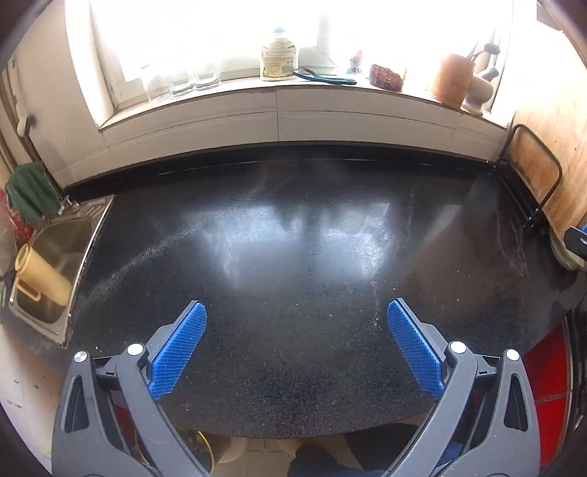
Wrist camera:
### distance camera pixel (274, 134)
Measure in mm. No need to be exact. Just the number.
450

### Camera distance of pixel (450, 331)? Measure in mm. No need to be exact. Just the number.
263

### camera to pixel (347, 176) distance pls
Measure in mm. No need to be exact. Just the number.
454

